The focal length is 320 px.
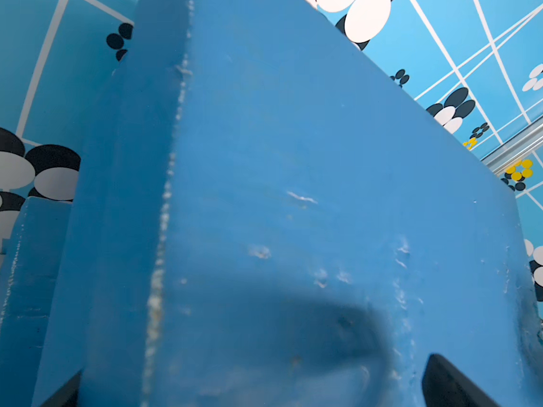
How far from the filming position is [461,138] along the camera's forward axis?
57.2cm

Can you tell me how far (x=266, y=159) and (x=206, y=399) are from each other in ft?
0.203

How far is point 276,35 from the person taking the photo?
0.111 m

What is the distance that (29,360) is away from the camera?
7.11 inches

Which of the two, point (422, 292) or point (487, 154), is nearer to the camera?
point (422, 292)

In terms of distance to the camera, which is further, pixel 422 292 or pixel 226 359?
pixel 422 292

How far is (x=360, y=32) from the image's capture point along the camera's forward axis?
0.354m

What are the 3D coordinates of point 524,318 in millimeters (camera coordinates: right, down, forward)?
(178, 76, 234)

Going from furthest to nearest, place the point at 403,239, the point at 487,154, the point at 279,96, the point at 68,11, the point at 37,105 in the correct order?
the point at 487,154
the point at 37,105
the point at 68,11
the point at 403,239
the point at 279,96

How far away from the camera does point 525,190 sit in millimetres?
657

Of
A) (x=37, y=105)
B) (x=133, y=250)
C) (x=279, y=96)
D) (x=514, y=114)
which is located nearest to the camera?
(x=133, y=250)

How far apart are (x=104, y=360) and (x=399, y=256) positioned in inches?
4.59

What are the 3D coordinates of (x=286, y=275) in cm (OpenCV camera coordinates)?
(0.4, 2.0, 9.7)

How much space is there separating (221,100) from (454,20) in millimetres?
410

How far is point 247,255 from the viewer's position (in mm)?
89

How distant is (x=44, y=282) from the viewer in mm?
205

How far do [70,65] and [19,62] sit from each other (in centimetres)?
3.8

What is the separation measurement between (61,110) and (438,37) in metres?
0.434

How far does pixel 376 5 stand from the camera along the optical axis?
335 millimetres

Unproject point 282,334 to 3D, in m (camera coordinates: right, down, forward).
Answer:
(0.003, 0.035, 0.094)

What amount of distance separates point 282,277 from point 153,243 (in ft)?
0.127

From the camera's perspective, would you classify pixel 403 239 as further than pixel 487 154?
No

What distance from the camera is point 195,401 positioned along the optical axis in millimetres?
76
